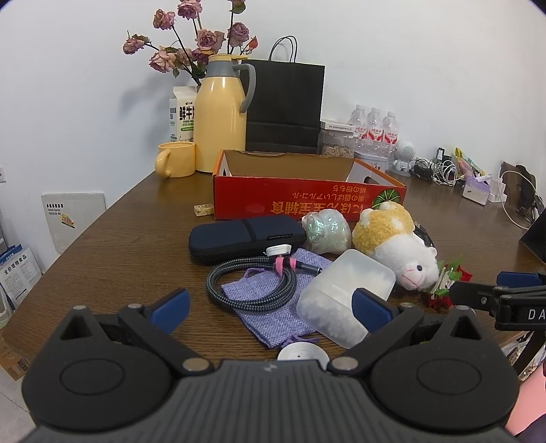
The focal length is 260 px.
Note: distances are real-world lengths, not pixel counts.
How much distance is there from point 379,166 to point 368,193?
1.466 feet

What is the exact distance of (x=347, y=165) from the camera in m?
0.605

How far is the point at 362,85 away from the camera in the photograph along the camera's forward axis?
2.521 ft

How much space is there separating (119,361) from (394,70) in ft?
3.451

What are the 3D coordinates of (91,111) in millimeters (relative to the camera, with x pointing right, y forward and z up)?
(-702, 739, 456)

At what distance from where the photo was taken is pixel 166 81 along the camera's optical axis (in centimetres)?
73.1

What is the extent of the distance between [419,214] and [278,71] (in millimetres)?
557

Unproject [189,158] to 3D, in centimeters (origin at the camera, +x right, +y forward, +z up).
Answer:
(-20.0, 59.1, 17.0)

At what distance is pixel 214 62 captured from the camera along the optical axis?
20.84 inches

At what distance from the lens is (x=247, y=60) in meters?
0.646

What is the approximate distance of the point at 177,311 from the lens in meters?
0.122

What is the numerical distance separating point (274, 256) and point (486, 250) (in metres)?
0.427

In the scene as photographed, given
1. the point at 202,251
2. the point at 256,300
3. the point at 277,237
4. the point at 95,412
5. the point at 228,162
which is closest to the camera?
the point at 95,412

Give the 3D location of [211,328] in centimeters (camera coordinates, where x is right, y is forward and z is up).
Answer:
(-5.2, 20.5, -8.8)

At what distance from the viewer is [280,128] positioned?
0.728 metres

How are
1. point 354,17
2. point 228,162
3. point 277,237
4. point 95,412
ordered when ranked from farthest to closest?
point 354,17
point 228,162
point 277,237
point 95,412

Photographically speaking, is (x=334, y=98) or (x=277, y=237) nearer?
(x=277, y=237)

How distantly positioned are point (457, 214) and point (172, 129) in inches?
32.55

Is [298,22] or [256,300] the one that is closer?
[256,300]

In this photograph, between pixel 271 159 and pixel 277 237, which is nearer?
pixel 277 237

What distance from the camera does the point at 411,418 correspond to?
0.117 feet

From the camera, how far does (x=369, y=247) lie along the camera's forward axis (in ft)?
0.902

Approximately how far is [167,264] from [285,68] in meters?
0.657
